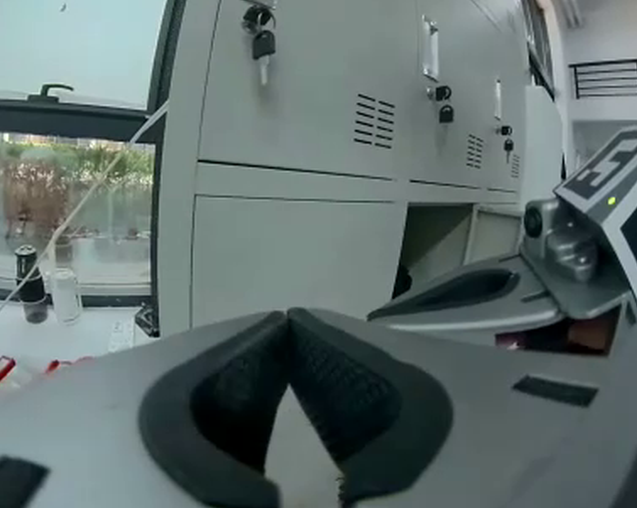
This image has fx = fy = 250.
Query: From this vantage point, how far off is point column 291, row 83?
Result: 21.1 cm.
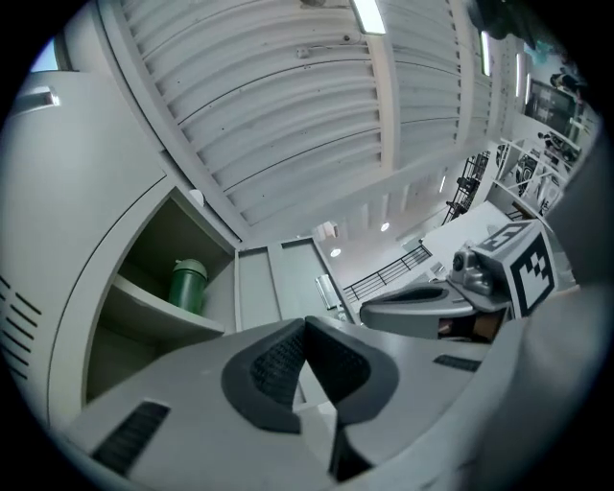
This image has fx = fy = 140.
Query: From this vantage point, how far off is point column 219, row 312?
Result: 31.7 cm.
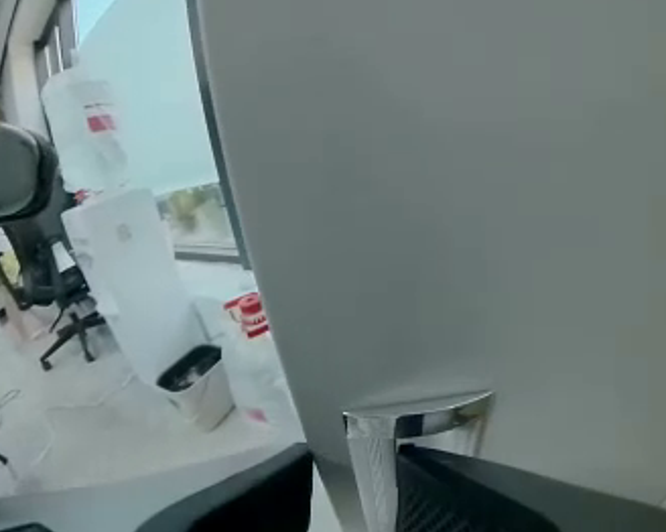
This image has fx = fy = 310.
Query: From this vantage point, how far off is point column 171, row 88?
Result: 127.1 cm.
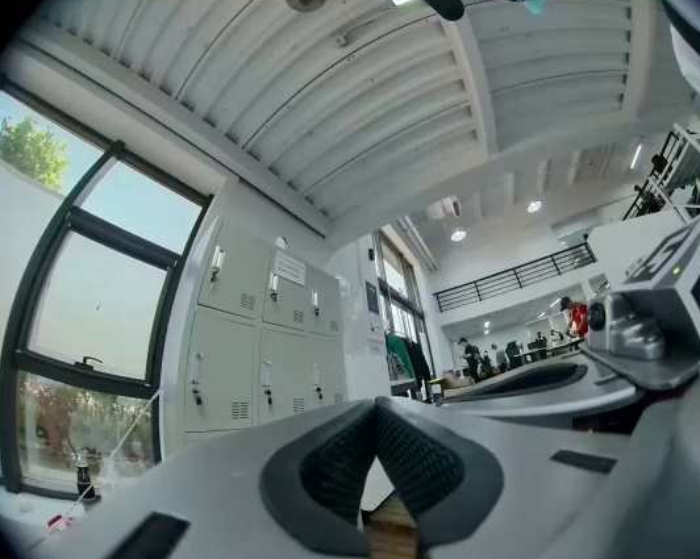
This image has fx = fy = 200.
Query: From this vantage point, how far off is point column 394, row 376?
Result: 235.6 cm.
